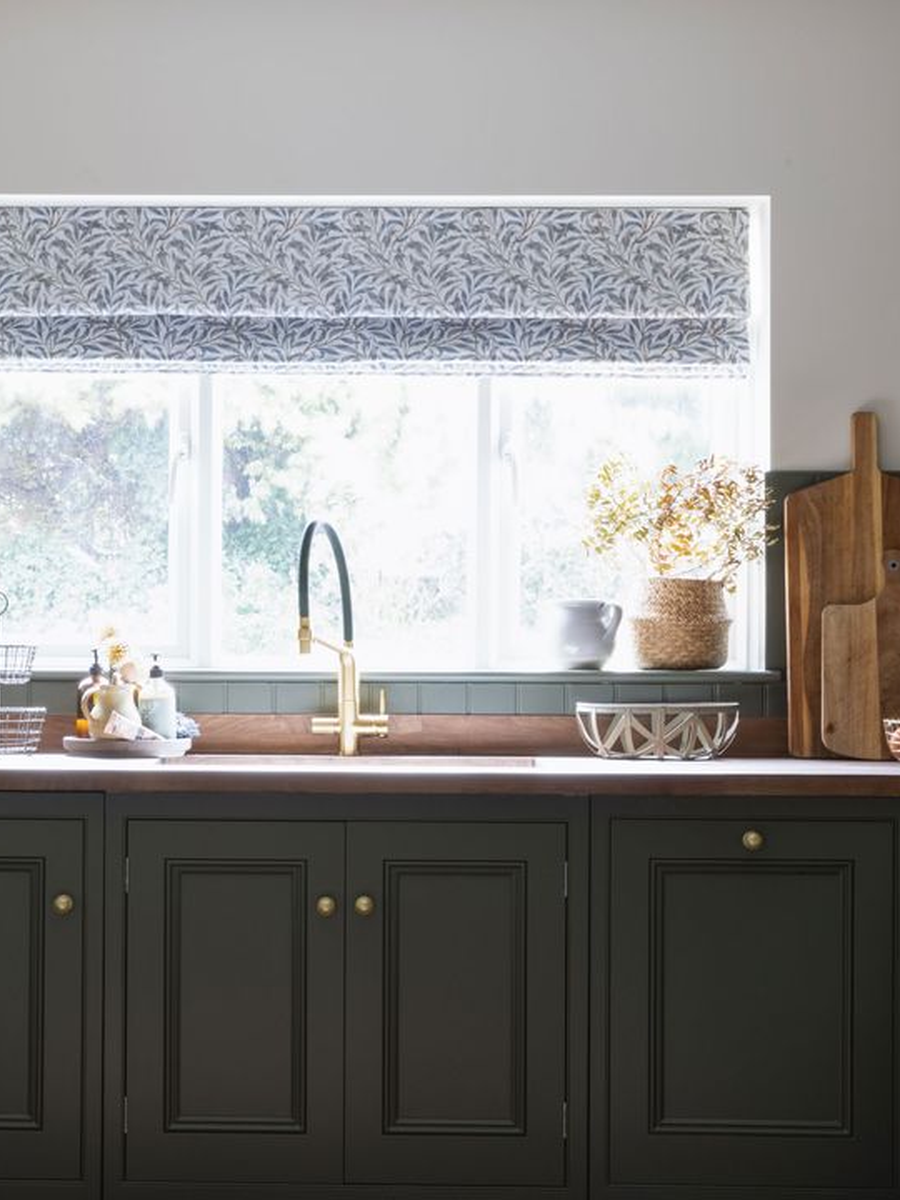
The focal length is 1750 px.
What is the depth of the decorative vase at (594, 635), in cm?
395.3
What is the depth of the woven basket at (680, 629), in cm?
390.6
